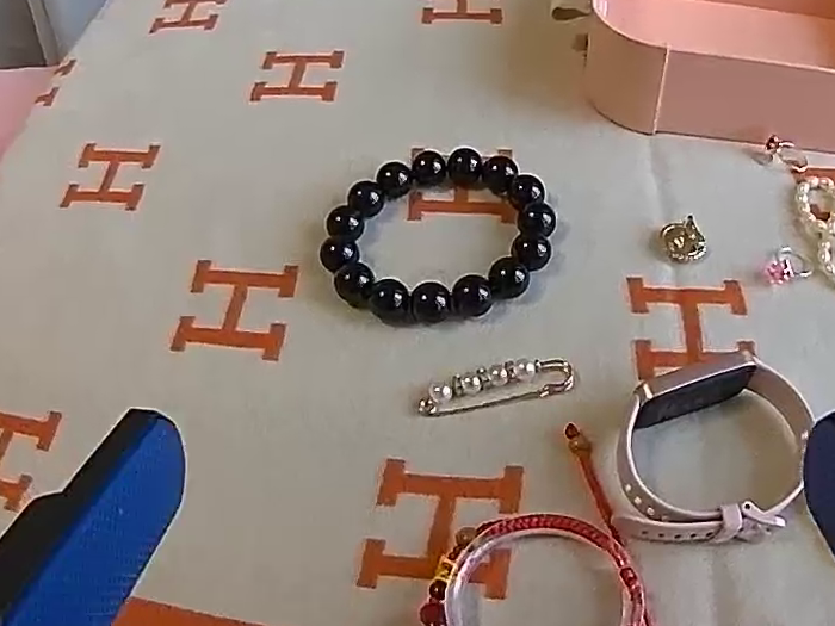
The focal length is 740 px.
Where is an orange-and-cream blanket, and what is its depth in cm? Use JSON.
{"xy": [278, 69], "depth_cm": 39.3}
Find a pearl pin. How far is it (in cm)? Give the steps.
Location: (499, 388)
Opposite edges: (419, 399), (574, 370)
Apparent size = √((574 − 419)² + (399 − 370)²) = 158 px
True size ≈ 5.7 cm
Distance = focal length × true size ÷ apparent size = 740 × 5.7 ÷ 158 = 26.7 cm
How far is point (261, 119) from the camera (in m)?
0.364
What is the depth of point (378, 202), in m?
0.318
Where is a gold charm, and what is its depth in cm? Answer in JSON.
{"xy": [686, 239], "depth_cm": 30.2}
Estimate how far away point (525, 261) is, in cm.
29.1
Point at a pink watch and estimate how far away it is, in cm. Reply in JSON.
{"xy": [701, 457], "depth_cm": 23.7}
